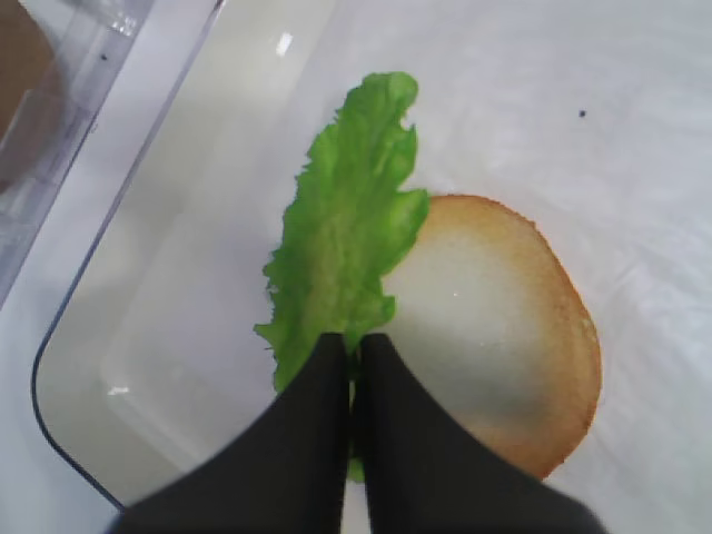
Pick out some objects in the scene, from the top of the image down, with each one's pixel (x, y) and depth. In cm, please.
- clear plastic container: [90, 42], 24.4 cm
- round bread slice: [26, 53], 21.3 cm
- brown round object: [26, 55], 21.3 cm
- round bread slice: [487, 318], 17.0 cm

